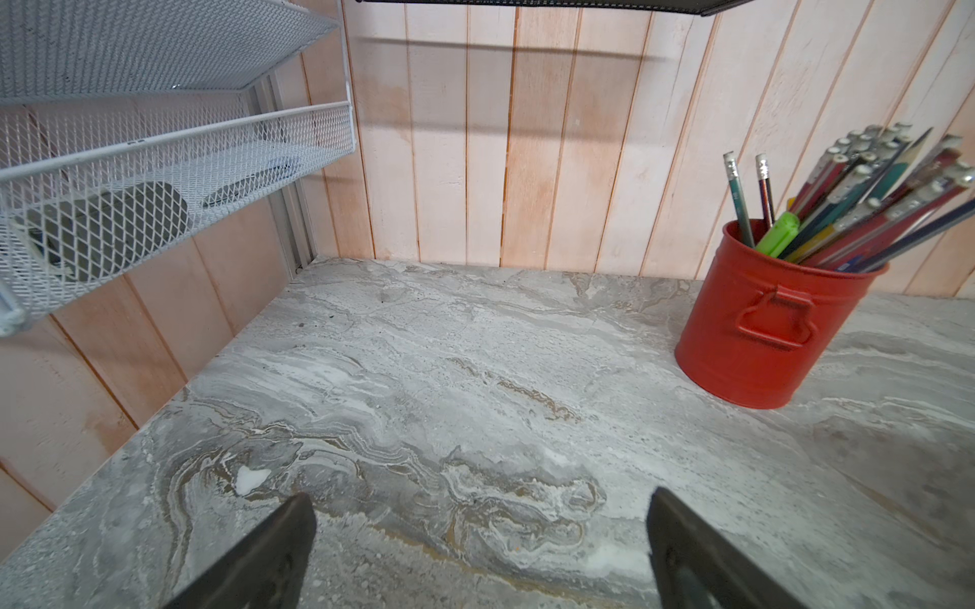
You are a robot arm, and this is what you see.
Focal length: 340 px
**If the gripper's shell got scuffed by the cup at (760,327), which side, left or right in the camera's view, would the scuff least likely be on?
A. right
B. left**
B

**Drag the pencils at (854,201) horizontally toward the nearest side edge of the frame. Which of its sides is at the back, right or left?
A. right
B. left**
B

